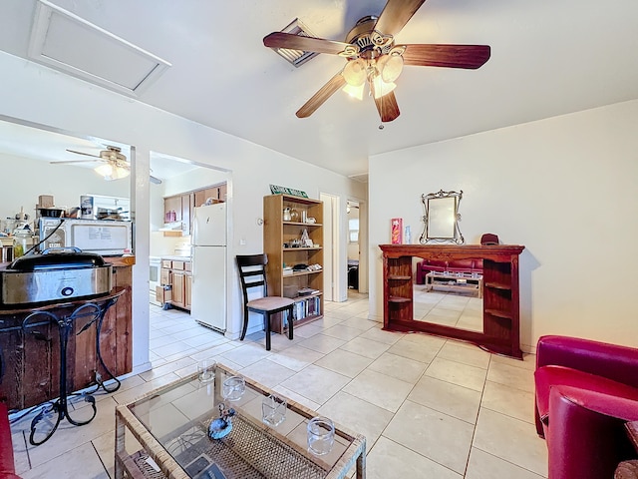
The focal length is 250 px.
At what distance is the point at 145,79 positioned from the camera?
198 cm

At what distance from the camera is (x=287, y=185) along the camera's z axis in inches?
152

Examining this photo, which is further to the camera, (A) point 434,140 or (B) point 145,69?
(A) point 434,140

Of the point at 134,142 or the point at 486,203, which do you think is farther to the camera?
the point at 486,203

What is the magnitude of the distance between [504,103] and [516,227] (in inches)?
52.5

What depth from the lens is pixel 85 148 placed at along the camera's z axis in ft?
11.6

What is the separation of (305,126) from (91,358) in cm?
292

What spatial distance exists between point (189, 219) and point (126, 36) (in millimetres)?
3418

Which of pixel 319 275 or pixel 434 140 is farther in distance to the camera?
pixel 319 275

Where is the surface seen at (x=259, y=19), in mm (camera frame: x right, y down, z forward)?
(-341, -1263, 1455)

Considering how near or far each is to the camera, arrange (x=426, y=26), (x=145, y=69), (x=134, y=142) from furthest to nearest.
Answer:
(x=134, y=142), (x=145, y=69), (x=426, y=26)

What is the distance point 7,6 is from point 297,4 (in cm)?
156

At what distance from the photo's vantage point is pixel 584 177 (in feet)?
8.38

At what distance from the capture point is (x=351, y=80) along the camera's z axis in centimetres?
150

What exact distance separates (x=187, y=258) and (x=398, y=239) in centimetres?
333

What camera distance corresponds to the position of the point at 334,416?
173cm

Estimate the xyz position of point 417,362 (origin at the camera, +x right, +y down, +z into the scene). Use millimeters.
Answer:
(973, 1219, 2508)

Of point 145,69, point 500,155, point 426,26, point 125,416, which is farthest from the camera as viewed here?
point 500,155

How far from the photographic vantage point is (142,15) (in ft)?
4.67

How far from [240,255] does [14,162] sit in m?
3.92

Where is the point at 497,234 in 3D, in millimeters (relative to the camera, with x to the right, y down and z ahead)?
(2107, -65, 2980)

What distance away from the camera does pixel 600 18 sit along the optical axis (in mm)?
1456

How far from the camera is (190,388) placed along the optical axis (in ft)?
5.00
